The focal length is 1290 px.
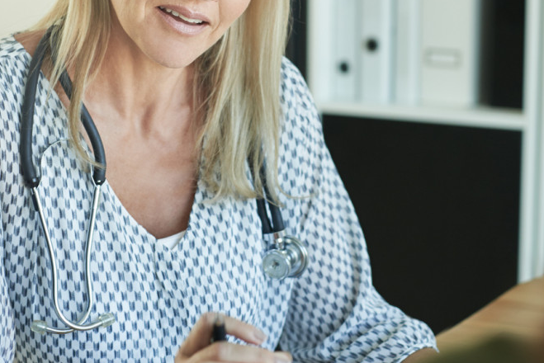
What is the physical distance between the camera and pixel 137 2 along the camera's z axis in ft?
4.87

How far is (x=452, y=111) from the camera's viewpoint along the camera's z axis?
2542 millimetres

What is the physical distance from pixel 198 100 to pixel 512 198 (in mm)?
1098

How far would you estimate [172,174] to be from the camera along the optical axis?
1.54 m

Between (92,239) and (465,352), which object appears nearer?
(465,352)

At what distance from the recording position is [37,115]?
140 cm

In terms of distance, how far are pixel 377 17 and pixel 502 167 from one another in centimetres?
38

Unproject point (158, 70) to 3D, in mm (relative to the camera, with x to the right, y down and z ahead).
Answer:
(-139, -135, 1564)

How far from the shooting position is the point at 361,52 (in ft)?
8.50

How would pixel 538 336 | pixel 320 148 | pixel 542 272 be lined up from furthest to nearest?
pixel 542 272, pixel 320 148, pixel 538 336

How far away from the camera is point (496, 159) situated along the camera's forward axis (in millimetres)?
2542

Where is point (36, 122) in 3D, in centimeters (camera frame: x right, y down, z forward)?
(-26, -6, 140)

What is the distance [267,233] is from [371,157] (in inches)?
44.2

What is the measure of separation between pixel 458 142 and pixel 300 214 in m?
1.02

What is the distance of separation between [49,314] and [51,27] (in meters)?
0.34

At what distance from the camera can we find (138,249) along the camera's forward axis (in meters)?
1.43

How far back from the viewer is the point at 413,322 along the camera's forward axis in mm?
1580

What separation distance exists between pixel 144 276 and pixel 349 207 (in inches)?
13.2

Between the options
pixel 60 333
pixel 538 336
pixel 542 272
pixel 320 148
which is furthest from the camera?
pixel 542 272

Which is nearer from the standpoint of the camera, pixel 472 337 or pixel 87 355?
pixel 87 355

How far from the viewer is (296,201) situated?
1602 mm

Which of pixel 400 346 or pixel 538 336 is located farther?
pixel 400 346

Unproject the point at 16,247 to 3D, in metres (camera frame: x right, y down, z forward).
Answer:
(-0.27, 0.07, 1.36)
